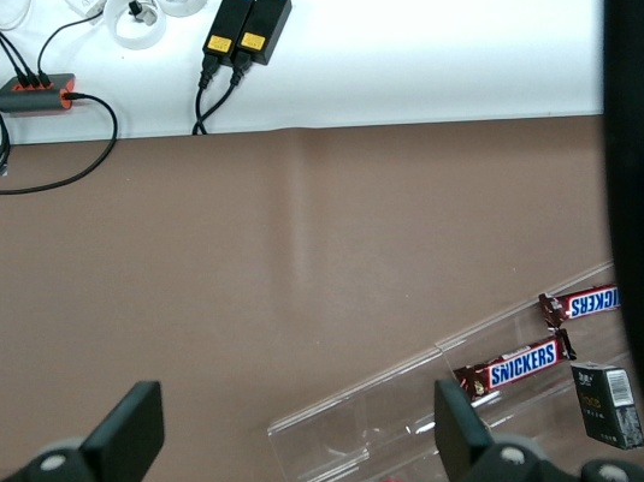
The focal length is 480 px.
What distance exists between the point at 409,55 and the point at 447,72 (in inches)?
2.28

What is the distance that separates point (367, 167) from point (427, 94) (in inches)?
5.53

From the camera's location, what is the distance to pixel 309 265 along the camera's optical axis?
23.81 inches

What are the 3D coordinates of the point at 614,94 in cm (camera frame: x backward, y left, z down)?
(-61.9, -38.7, -19.5)

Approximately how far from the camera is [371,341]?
579mm

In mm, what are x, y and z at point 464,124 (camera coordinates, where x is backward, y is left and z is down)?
(-675, -204, -168)

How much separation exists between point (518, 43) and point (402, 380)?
0.485 metres

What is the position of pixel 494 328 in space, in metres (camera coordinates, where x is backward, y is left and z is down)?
(-0.578, -0.208, 0.106)

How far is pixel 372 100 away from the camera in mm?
666

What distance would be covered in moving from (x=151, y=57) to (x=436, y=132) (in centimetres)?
41.6

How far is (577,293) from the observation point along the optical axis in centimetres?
54.6

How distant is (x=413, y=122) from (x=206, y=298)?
14.76 inches

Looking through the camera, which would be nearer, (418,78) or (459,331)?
(459,331)

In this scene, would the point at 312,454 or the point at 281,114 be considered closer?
the point at 312,454

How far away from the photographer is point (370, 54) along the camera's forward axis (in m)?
0.662

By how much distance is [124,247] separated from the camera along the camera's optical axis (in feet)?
2.029

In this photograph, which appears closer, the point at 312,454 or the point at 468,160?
the point at 312,454

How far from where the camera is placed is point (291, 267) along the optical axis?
60.4 cm

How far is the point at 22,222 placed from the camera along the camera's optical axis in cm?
63.8

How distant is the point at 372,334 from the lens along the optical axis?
22.89 inches

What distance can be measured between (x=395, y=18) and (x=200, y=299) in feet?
1.561
